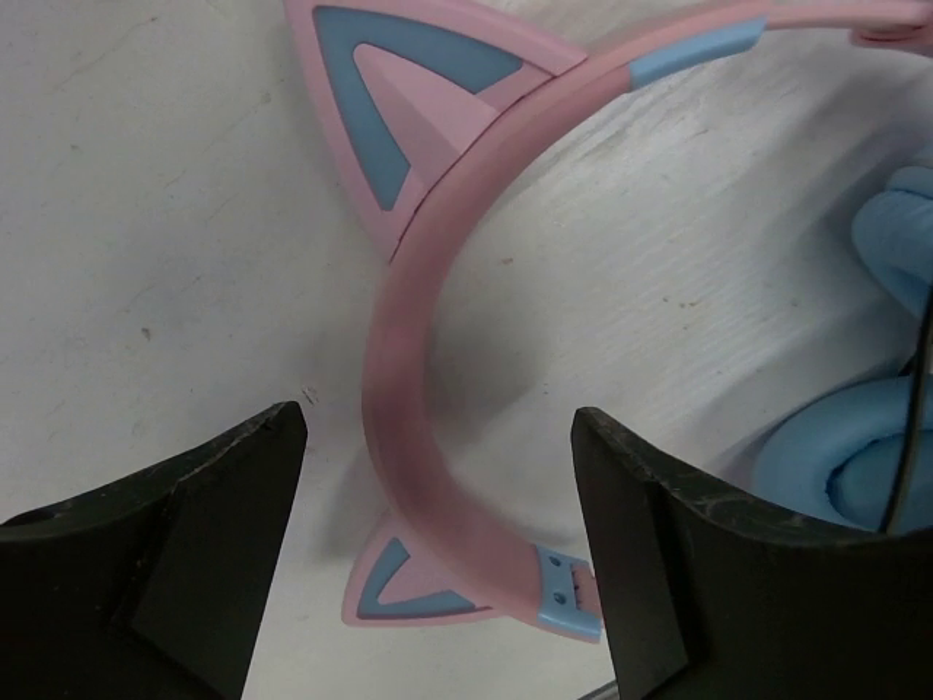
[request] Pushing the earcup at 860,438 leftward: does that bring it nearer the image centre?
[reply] Yes
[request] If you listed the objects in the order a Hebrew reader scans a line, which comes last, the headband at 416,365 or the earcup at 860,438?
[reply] The headband
